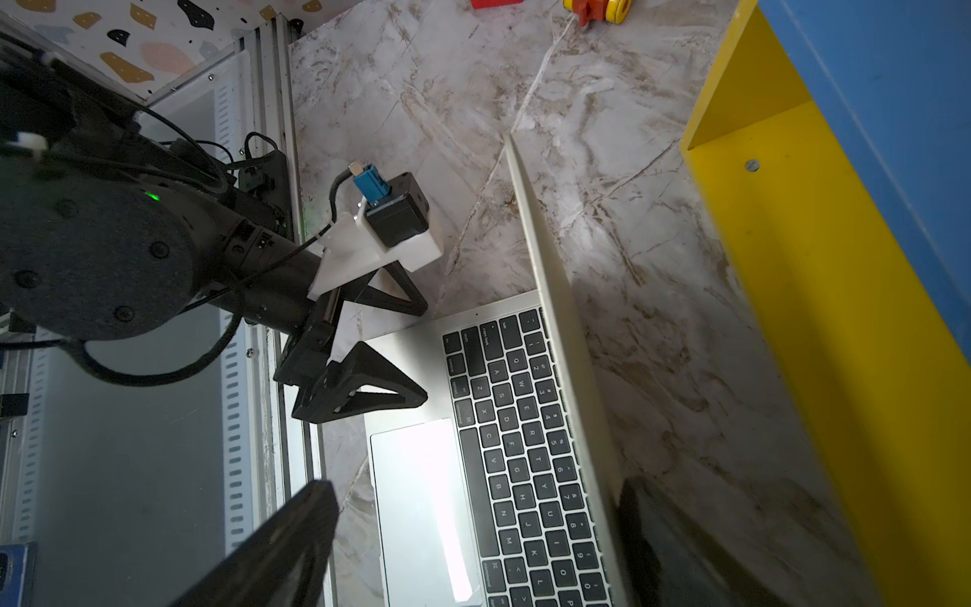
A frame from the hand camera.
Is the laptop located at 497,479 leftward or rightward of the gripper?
The laptop located at 497,479? right.
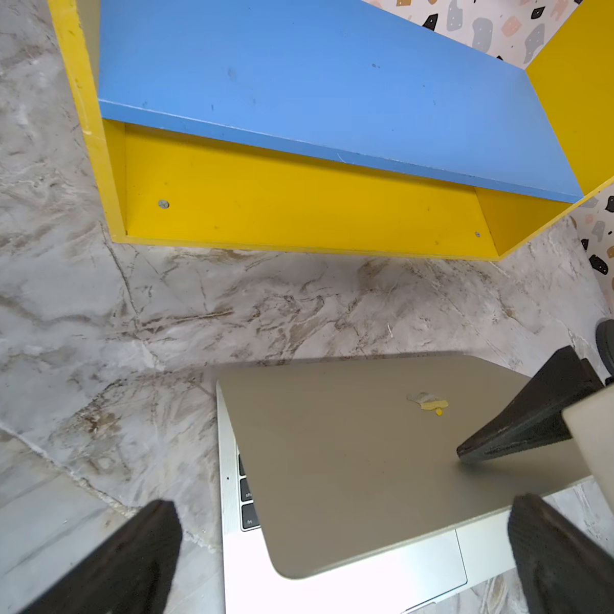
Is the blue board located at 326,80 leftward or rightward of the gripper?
The blue board located at 326,80? left.
